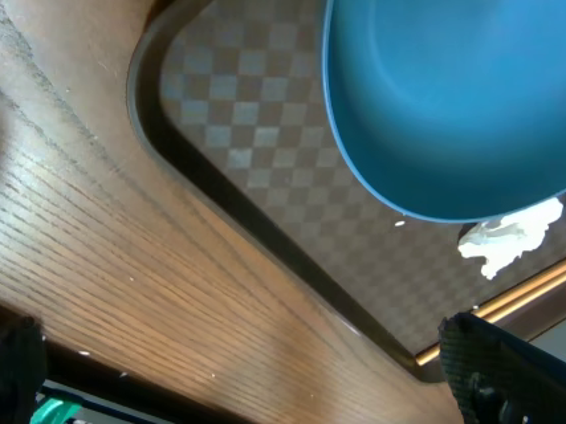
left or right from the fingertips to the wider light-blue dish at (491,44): Right
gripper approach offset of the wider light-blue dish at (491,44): 0.16 m
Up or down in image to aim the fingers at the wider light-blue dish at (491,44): Up
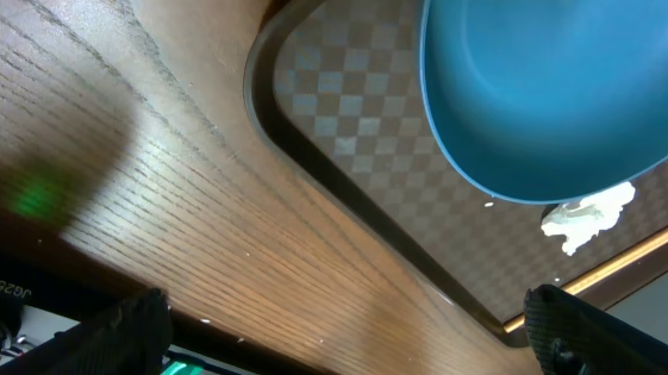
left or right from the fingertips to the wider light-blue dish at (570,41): Right
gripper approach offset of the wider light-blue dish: 0.16 m
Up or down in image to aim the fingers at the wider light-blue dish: Up
